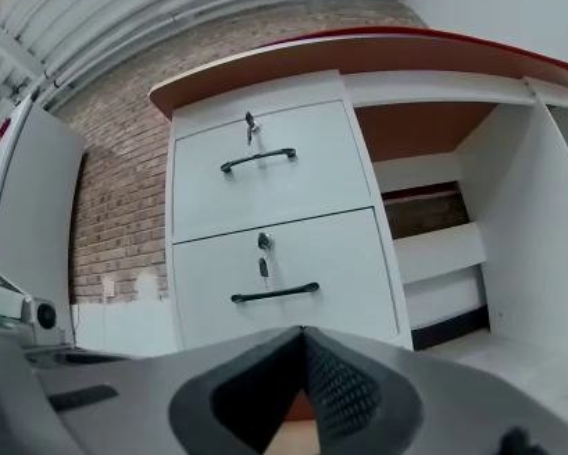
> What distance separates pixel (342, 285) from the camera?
25.3 centimetres
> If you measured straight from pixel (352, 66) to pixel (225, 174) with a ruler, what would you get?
29.9 centimetres
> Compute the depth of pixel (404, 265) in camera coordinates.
60.7 centimetres
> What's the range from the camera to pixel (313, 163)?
29.1 centimetres
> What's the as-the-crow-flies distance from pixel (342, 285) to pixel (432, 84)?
41.4 centimetres
